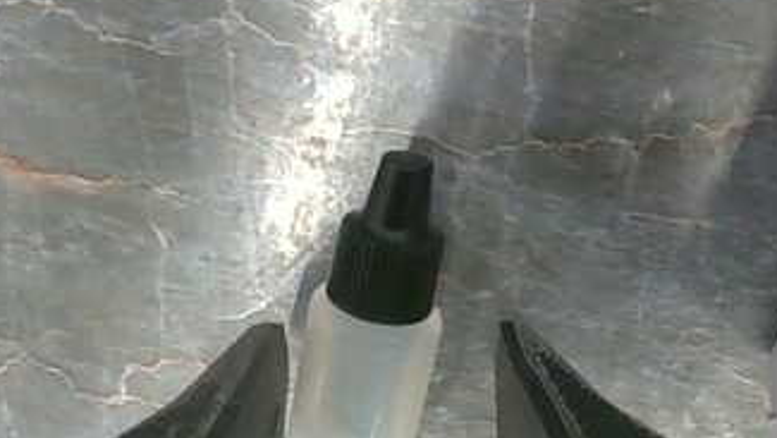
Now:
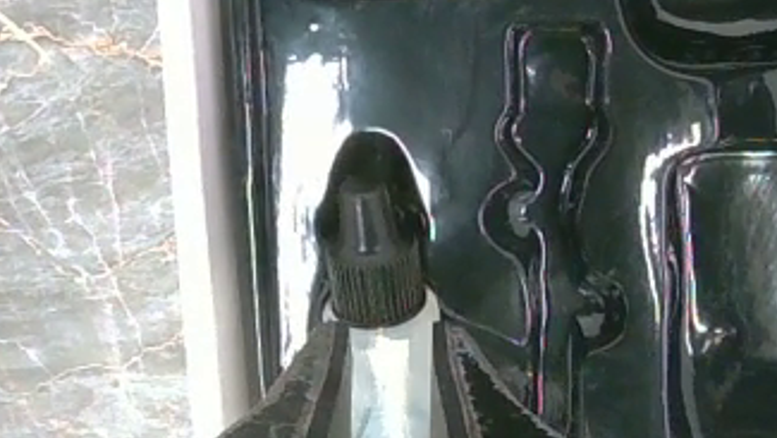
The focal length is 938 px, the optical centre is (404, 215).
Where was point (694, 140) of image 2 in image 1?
out of view
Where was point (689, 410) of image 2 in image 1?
out of view
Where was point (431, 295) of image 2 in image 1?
moved
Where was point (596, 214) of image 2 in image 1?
moved
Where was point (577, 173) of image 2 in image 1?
moved
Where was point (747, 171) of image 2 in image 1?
out of view
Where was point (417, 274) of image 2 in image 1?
moved
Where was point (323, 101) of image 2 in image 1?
out of view
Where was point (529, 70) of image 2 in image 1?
out of view
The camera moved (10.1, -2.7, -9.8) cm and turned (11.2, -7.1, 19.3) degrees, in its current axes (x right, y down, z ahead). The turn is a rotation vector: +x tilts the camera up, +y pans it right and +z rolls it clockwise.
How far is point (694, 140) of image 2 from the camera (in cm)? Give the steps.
Same point in image 1: out of view, so can't triangulate
Depth ~ 14.6 cm
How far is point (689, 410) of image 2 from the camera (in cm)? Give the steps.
Same point in image 1: out of view, so can't triangulate
Depth ~ 15.7 cm
